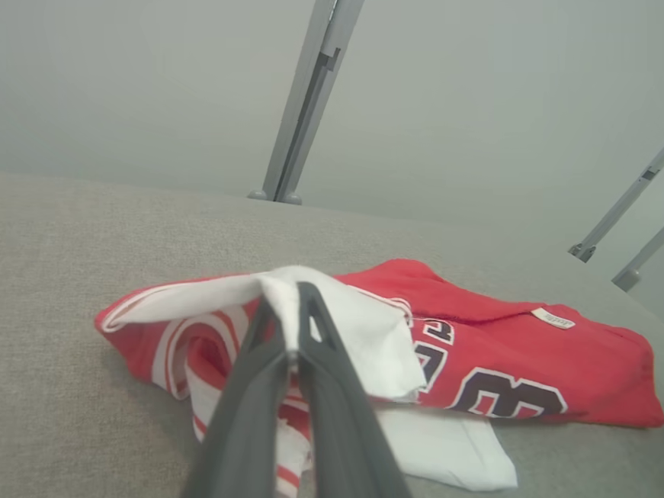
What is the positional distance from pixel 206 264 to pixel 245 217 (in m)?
0.086

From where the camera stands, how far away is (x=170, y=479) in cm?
15.2

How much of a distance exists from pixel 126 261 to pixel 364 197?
0.558 metres

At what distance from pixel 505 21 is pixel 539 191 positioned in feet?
1.406

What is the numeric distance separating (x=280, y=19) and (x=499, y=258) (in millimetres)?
430

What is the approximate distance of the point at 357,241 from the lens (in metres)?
0.376

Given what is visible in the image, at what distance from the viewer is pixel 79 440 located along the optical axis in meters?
0.149

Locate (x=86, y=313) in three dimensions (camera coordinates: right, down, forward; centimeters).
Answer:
(-13.7, 3.7, 19.6)

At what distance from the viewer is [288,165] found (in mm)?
648

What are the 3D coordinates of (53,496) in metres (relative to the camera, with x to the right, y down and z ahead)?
(-0.106, 0.095, 0.131)

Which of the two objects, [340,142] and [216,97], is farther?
[340,142]

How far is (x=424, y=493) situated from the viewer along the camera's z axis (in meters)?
0.195

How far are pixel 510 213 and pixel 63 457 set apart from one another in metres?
0.966

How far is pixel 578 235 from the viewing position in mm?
1089

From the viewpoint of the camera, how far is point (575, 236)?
1.084 meters

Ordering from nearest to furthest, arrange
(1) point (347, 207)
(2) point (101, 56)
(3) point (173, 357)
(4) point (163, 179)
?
(3) point (173, 357), (2) point (101, 56), (4) point (163, 179), (1) point (347, 207)

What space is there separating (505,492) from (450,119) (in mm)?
626

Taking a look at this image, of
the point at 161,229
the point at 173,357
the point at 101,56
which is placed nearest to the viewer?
the point at 173,357

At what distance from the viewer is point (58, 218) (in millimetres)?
252

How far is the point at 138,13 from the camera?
0.411 m

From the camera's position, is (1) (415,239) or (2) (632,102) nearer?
(1) (415,239)

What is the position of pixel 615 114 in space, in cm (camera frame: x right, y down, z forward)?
(61.8, -29.4, 84.5)
